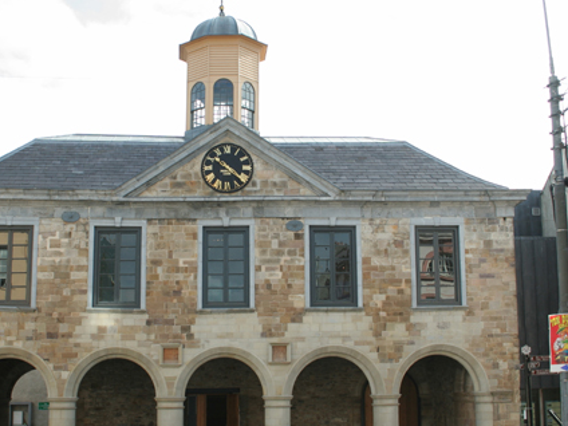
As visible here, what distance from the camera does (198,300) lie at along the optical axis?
2225 cm

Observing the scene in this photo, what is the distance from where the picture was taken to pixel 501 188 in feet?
76.6

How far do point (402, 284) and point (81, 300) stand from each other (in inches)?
339

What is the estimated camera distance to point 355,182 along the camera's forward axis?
2366 centimetres

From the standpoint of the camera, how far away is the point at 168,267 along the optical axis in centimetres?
2238

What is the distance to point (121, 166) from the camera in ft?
79.2

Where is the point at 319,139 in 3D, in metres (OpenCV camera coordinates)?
(1.11, -2.30, 26.69)

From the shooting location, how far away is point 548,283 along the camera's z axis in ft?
100

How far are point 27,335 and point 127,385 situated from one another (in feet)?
15.4

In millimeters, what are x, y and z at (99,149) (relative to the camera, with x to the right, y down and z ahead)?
(-5556, -1925, 25148)

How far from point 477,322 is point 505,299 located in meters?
1.01

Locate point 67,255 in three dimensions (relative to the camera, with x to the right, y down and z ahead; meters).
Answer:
(-5.78, 1.12, 22.15)

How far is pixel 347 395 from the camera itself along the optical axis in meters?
25.7

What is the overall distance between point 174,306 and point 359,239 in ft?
17.4

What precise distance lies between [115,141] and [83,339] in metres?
6.85

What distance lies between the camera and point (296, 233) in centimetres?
2280

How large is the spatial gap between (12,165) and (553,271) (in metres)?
19.1

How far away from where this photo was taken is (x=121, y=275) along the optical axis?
22.4m
